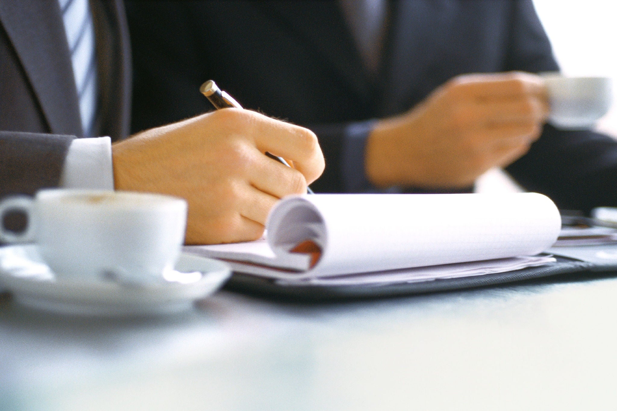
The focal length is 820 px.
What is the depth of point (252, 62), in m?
1.13
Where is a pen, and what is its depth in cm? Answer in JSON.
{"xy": [230, 103], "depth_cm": 58.7}
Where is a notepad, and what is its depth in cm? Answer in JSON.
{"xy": [395, 236], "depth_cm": 45.7}
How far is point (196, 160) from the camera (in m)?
0.56
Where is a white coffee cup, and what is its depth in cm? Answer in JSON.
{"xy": [577, 100], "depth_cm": 80.9}
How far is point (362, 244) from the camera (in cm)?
44.3
